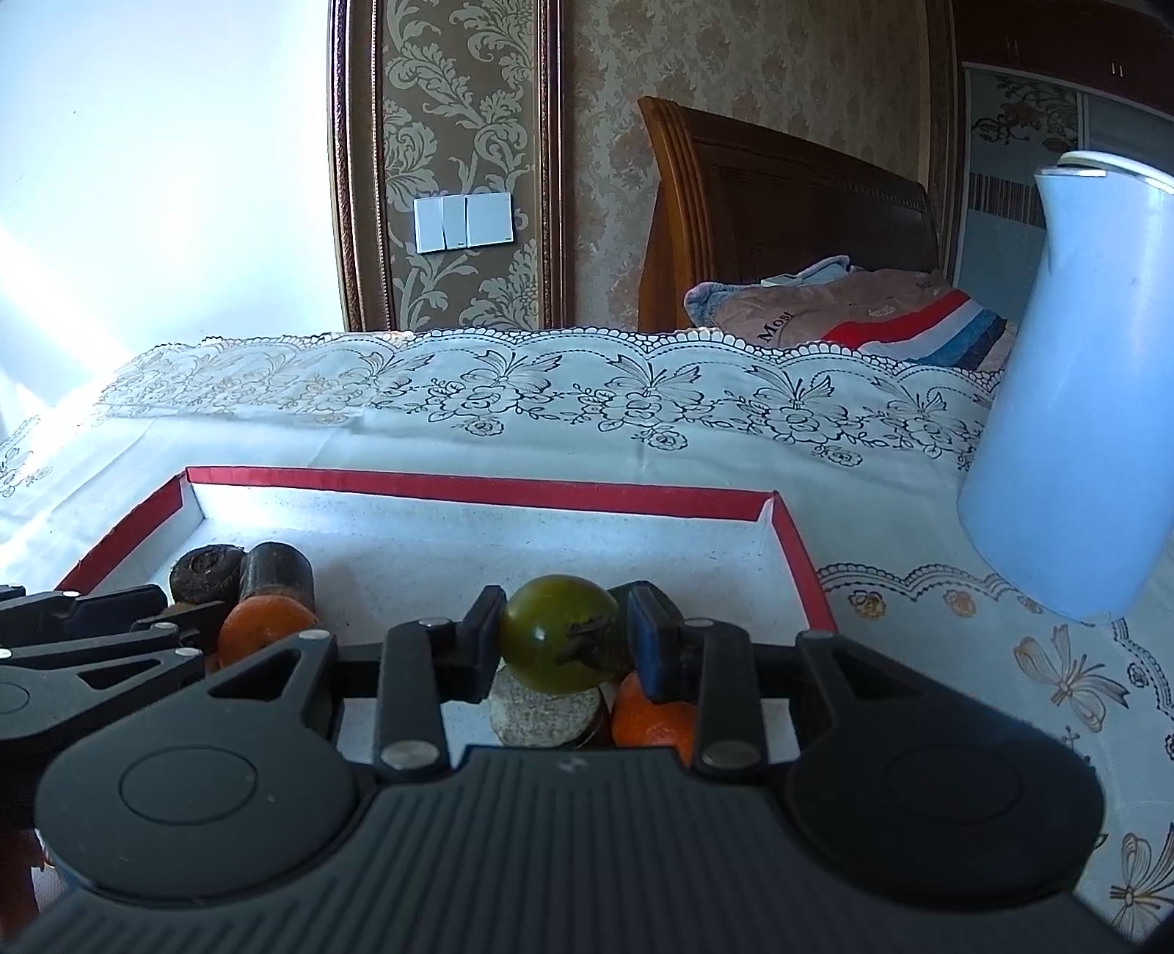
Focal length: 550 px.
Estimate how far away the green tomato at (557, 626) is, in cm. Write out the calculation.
Real size ≈ 2.9 cm
Edge pixels: (547, 693), (566, 574)
Size in pixels = √((566 - 547)² + (693 - 574)²) = 121 px
Distance from the camera = focal length × real size / size in pixels = 550 × 2.9 / 121 = 13.2 cm
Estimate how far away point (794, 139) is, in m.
1.23
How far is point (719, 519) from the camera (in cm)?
24.0
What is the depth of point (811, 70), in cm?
122.6
